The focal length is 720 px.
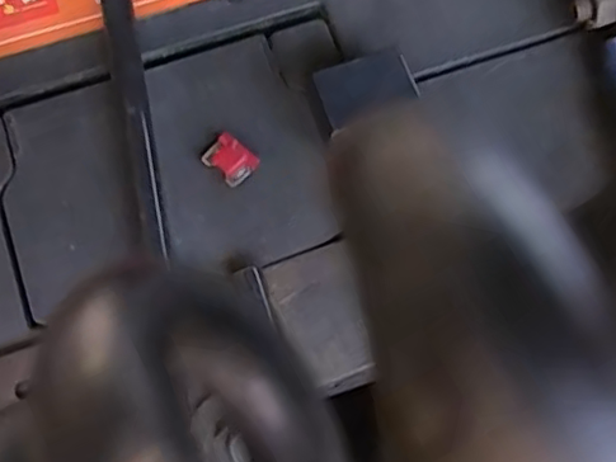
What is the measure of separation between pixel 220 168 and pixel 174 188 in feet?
0.038

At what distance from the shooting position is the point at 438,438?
0.531 feet

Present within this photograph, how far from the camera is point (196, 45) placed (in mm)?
180

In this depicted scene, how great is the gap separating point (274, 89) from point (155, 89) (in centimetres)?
2.9

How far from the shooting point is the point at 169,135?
17.0 cm

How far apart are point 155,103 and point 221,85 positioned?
17 millimetres

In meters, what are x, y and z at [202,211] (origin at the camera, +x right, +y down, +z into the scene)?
(-0.025, -0.005, 0.166)

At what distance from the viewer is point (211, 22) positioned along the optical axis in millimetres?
181

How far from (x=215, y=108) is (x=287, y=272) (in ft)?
0.146

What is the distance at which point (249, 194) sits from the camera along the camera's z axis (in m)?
0.169

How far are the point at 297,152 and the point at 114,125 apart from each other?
0.045 m

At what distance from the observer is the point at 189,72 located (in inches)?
7.00

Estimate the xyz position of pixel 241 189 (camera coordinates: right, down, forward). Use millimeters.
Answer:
(-16, -10, 169)

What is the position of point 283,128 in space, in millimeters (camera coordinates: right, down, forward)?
(-6, -25, 175)

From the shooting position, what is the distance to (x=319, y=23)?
0.183 metres

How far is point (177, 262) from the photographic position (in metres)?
0.158

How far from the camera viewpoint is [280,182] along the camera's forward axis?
0.171 meters
